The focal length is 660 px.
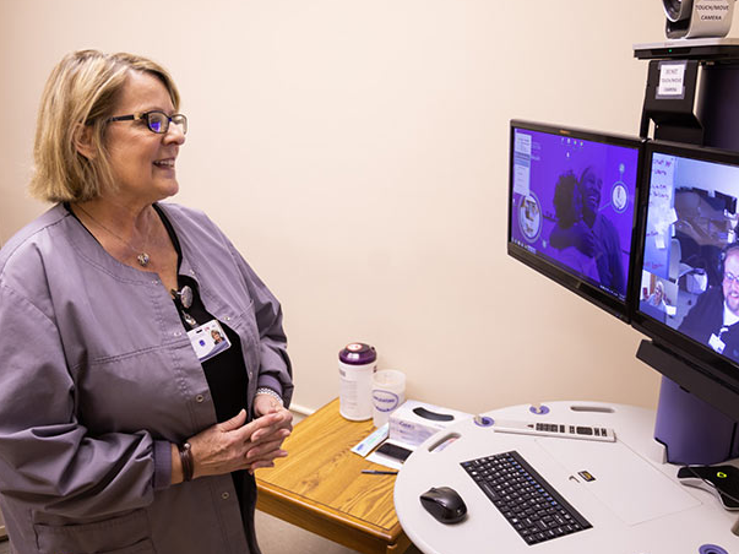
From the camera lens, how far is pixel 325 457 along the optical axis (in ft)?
7.01

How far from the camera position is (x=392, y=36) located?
7.11ft

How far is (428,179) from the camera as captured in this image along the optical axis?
7.22 ft

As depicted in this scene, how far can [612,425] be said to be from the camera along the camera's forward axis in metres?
1.58

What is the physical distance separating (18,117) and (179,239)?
266 cm

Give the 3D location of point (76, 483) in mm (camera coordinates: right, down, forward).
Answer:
(-499, 354, 1152)

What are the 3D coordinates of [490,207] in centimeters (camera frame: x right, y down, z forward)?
(39, -22, 209)

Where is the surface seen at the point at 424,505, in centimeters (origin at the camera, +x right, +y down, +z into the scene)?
(11, 47, 132)

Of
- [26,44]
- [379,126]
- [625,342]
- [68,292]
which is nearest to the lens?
[68,292]

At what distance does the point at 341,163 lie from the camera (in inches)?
94.3

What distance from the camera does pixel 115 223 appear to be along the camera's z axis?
134 cm

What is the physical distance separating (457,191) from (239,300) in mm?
933

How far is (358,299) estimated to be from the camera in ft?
8.16

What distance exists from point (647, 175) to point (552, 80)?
2.28 ft

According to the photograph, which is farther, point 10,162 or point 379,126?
point 10,162

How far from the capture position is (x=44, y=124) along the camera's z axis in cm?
129

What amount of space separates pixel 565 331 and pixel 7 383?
4.90 ft

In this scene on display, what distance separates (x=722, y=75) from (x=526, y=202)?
0.54m

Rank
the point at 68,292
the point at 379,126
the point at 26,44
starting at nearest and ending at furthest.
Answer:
the point at 68,292 → the point at 379,126 → the point at 26,44

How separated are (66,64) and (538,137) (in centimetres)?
101

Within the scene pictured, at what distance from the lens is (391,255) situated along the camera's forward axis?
235cm

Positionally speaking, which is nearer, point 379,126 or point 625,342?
point 625,342

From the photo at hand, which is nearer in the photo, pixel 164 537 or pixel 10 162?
pixel 164 537
